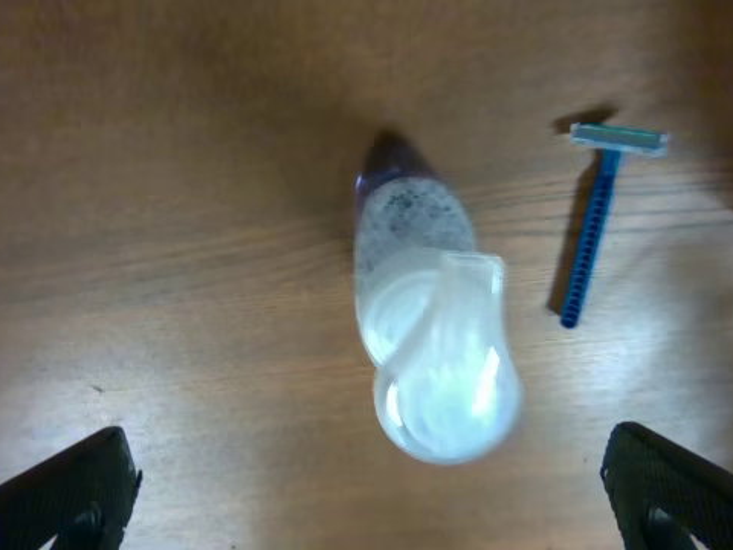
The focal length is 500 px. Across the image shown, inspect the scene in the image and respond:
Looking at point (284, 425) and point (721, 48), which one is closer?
point (721, 48)

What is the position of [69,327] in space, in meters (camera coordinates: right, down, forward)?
(-0.177, 0.031, 0.297)

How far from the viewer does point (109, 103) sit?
0.250 m

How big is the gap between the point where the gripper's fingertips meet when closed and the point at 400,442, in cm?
2.8

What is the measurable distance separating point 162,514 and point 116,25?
0.314m

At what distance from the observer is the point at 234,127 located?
0.255 metres

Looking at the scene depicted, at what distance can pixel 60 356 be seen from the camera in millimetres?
305

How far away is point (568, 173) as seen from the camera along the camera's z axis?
0.867 feet

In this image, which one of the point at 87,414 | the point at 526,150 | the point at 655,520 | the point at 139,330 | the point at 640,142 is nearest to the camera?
the point at 655,520

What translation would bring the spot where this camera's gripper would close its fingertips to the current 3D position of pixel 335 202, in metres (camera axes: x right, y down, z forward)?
(-0.018, -0.073, 0.174)

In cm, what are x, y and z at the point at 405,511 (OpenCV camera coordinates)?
(2.8, 16.9, 35.4)

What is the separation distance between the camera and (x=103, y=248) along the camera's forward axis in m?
0.279

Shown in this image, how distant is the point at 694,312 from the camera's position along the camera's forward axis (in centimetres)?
29.5

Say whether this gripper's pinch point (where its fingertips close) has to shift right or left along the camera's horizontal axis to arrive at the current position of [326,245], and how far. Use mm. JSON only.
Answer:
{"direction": "left", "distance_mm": 23}

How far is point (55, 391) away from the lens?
0.314m

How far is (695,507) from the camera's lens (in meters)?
0.069

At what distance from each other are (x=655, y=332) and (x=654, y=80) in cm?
14.8

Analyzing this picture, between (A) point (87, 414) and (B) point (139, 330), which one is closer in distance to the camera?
(B) point (139, 330)

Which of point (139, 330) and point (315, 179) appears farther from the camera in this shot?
point (139, 330)

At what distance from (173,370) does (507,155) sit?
235 mm

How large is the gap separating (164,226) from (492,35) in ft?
0.650

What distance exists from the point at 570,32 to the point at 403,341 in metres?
0.202

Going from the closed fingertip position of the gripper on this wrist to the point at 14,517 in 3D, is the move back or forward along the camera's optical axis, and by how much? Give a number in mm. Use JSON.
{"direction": "back", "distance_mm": 30}

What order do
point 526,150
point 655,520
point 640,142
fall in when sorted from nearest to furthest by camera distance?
point 655,520 < point 640,142 < point 526,150

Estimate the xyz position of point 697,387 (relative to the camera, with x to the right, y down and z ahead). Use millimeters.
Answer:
(215, 73, 315)

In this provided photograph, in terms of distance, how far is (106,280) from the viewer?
0.286 metres

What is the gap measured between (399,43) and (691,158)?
0.547ft
